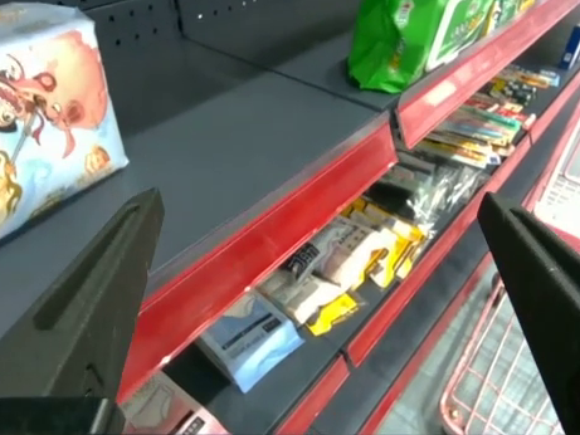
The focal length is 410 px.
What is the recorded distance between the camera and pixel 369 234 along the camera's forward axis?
27.63 inches

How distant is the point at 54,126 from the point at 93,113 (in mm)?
25

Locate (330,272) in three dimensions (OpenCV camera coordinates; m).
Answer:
(0.069, 0.092, 0.686)

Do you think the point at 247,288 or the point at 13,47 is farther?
the point at 247,288

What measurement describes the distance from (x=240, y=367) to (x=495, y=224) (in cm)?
50.6

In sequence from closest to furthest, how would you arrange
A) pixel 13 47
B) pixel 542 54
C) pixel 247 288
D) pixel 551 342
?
1. pixel 551 342
2. pixel 13 47
3. pixel 247 288
4. pixel 542 54

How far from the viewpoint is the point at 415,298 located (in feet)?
3.66

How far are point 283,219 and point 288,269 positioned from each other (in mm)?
390

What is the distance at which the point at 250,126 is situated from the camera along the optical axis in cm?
34.1

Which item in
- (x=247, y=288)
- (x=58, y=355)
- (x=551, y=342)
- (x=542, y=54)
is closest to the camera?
(x=58, y=355)

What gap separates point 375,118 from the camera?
1.110 ft

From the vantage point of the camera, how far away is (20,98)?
219mm

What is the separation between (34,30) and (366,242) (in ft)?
1.84

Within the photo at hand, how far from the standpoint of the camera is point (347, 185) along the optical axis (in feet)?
1.08

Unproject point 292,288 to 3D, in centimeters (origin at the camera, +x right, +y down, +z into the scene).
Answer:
(0.6, 11.4, 66.0)

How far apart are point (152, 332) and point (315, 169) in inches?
6.13

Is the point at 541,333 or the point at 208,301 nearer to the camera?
the point at 541,333

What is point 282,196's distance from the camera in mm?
281

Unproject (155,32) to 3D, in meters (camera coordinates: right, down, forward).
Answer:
(-0.155, -0.215, 0.478)

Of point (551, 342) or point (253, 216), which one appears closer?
point (551, 342)

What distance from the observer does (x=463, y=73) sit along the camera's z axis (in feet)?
1.43

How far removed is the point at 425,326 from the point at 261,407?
632mm

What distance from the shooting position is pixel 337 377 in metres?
0.63
